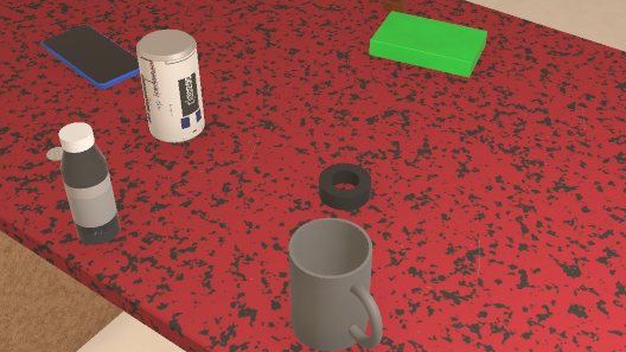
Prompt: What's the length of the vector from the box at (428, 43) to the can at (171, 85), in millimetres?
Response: About 380 millimetres

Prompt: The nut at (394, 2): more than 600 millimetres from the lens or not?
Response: Yes

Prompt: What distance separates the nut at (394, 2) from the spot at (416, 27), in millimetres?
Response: About 93 millimetres

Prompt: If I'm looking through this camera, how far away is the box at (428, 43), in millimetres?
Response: About 1056 millimetres

